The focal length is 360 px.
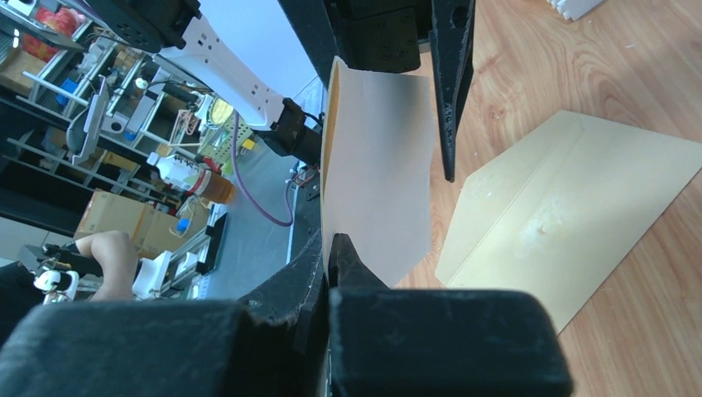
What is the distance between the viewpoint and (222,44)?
48.2cm

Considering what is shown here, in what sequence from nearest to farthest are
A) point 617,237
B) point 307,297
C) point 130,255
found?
1. point 307,297
2. point 617,237
3. point 130,255

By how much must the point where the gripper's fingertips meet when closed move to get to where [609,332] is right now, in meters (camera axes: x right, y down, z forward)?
(0.200, 0.083, 0.111)

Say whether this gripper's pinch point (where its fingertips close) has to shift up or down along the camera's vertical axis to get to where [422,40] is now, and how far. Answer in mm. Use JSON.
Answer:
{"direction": "up", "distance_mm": 108}

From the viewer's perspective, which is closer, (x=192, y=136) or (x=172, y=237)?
(x=172, y=237)

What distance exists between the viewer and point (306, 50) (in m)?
0.175

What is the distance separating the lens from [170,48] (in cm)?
43.7

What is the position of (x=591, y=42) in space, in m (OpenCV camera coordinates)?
(0.260, -0.164, 0.374)

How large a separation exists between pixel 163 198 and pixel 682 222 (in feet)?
16.569

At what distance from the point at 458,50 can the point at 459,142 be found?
30.3 centimetres

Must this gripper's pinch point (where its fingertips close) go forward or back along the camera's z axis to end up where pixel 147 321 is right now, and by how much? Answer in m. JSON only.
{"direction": "back", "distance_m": 0.117}

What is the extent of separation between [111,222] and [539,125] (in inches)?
167.63

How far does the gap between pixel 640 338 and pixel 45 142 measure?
17.675 feet

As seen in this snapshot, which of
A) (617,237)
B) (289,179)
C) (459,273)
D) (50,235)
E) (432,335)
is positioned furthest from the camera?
(50,235)

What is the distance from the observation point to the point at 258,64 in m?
0.893

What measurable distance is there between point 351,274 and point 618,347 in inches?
10.43

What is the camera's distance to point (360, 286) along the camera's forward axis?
0.087 meters

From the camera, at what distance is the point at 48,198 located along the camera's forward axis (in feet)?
13.016

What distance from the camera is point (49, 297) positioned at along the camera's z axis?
749 mm

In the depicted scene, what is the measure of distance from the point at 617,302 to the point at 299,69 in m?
0.829

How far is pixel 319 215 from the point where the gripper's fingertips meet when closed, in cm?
47.7

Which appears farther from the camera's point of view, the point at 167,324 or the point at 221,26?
the point at 221,26

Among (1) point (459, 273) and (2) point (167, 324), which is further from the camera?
(1) point (459, 273)

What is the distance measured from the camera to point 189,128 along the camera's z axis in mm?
4625

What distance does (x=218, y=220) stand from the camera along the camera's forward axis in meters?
0.976

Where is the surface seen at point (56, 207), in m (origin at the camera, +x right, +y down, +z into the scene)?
(-3.266, 0.119, 3.948)

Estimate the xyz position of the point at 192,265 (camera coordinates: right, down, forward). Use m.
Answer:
(-0.412, 0.185, 0.941)
